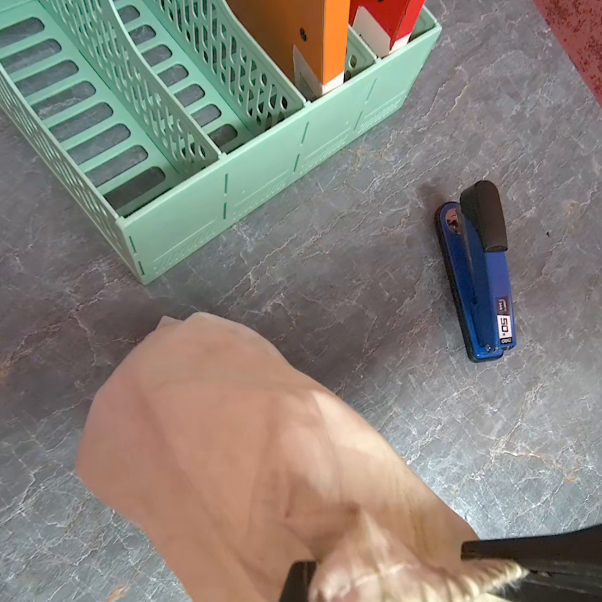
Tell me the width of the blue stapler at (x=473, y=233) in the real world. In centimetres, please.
5.5 cm

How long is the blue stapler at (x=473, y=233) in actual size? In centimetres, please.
15.0 cm

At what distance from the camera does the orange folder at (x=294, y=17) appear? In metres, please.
0.286 m

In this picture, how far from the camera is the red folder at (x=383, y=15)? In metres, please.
0.326 m

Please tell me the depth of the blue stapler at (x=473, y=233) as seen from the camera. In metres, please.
0.380 m

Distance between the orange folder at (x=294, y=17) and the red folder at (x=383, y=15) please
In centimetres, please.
8.5 cm

